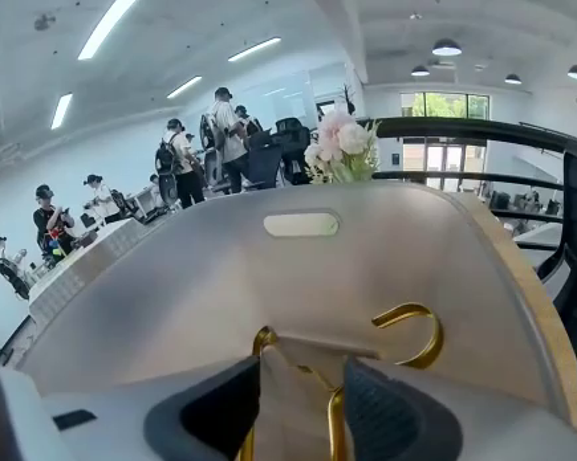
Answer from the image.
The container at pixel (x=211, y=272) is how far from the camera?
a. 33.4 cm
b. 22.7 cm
b
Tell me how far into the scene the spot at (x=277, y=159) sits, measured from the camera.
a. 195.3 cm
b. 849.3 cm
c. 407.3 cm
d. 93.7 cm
a
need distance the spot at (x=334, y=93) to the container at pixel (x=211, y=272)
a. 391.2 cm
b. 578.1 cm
b
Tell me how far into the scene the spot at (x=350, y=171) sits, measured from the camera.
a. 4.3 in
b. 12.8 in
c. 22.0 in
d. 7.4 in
b
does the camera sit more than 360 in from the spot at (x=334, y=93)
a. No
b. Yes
a
